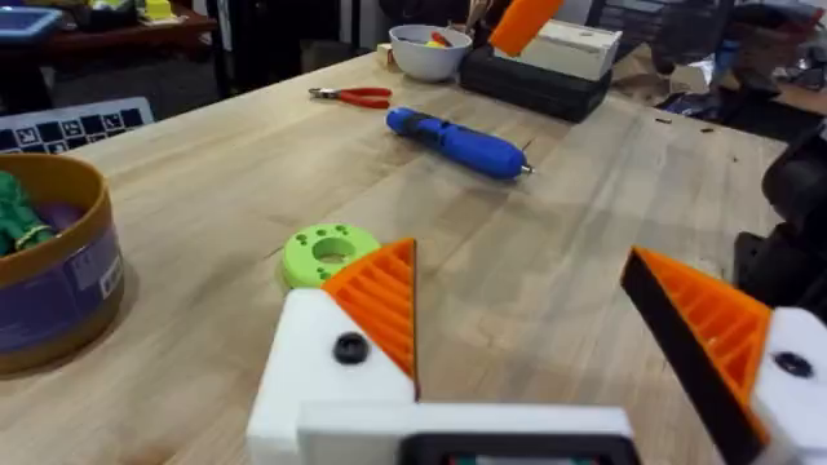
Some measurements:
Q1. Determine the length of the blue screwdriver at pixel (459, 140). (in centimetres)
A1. 21.3 centimetres

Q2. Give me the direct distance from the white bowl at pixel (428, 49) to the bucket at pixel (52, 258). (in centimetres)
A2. 67.7 centimetres

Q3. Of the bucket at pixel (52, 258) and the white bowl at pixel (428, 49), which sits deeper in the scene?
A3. the white bowl

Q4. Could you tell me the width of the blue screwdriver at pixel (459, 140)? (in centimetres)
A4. 4.5 centimetres

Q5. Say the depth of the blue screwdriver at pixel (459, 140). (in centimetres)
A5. 59.5 centimetres

